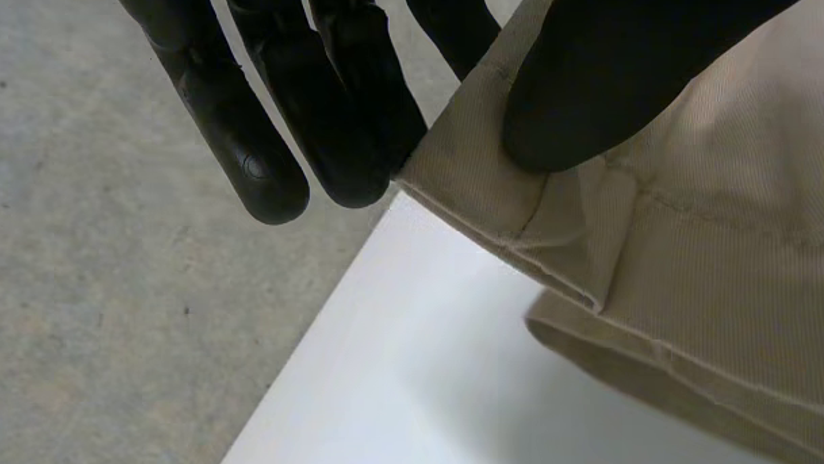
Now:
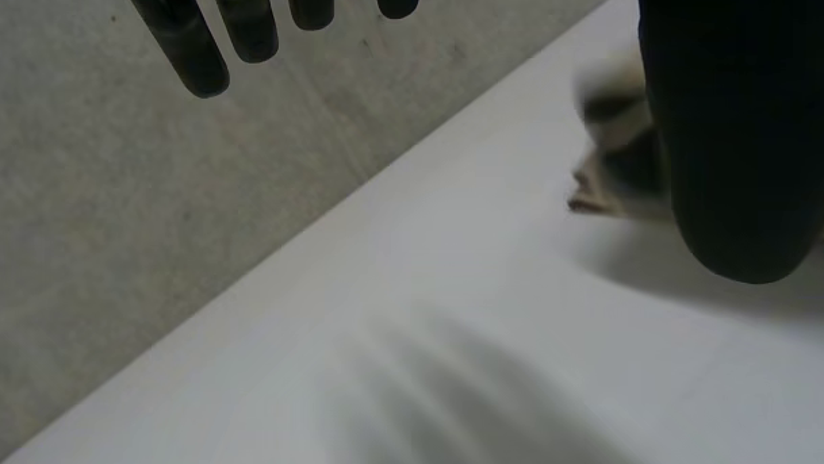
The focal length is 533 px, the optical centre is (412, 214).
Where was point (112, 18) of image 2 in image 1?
[0, 84]
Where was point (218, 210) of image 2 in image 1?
[225, 288]
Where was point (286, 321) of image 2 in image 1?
[364, 412]
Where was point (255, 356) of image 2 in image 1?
out of view
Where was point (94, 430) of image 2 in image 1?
out of view
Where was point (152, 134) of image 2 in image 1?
[105, 219]
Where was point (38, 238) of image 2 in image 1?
out of view
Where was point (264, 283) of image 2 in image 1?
[316, 363]
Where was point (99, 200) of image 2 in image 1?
[64, 329]
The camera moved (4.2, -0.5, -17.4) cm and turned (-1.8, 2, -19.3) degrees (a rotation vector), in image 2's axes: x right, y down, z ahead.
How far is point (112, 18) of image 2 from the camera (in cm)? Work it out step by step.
Match in image 1: (0, 84)
Lens distortion: small
Without the rotation = (0, 84) rotated by (1.8, -2, 19.3) degrees = (37, -75)
Shift in y = -75 - 18 = -93 px
Pixels from centre = -75 - 214 = -289 px
Depth = (focal length × move down - pixels from centre × move ahead) / shift = (533 × (-0.5) - (-289) × (-17.4)) / (-93) = (-266.5 - 5028.6) / (-93) = -5295.1 / (-93) = 56.9 cm
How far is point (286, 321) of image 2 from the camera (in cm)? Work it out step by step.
Match in image 1: (364, 412)
Lens distortion: small
Without the rotation = (364, 412) rotated by (1.8, -2, 19.3) degrees = (286, 365)
Shift in y = 365 - 321 = 44 px
Pixels from centre = 365 - 214 = 151 px
Depth = (focal length × move down - pixels from centre × move ahead) / shift = (533 × (-0.5) - 151 × (-17.4)) / 44 = (-266.5 - (-2627.4)) / 44 = 2360.9 / 44 = 53.7 cm
